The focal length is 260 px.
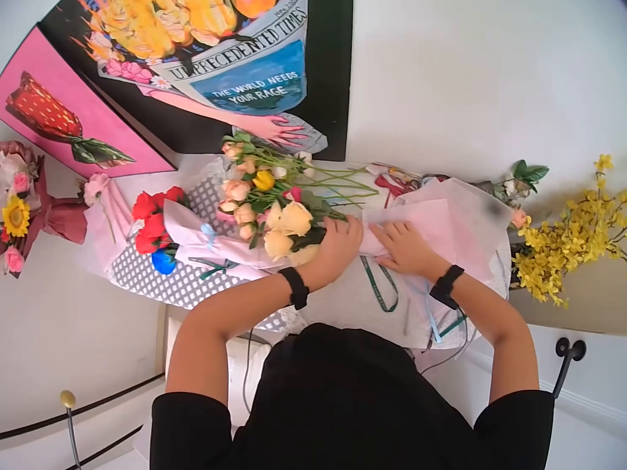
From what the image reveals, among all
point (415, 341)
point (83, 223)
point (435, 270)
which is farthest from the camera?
point (83, 223)

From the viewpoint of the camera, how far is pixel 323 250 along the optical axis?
443 millimetres

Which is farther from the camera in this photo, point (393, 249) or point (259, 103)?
point (393, 249)

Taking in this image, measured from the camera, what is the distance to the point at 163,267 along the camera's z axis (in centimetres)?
53.0

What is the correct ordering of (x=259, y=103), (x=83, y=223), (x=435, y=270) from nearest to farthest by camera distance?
(x=259, y=103) → (x=435, y=270) → (x=83, y=223)

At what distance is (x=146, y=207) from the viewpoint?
1.442ft

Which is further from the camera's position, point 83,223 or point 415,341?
point 83,223

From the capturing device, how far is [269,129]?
481mm

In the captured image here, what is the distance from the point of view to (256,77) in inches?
12.72

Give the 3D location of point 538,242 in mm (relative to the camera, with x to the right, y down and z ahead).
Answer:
(532, 12, 433)

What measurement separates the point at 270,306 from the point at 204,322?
4.23 inches

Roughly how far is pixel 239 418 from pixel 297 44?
966 millimetres

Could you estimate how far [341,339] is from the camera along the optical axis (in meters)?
0.62

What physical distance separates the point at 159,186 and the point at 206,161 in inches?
6.39

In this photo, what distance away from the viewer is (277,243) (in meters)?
0.47

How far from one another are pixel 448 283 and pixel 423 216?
16.4 cm

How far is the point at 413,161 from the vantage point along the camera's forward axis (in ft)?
1.77

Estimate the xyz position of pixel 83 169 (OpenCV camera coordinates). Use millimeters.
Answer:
(-796, -239, 608)

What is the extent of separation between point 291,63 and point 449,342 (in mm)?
604

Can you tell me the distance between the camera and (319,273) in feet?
1.38

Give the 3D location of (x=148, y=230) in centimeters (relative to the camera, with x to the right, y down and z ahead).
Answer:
(-33.9, -1.2, 45.4)

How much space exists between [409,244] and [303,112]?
308 mm

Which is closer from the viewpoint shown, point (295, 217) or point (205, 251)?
point (295, 217)
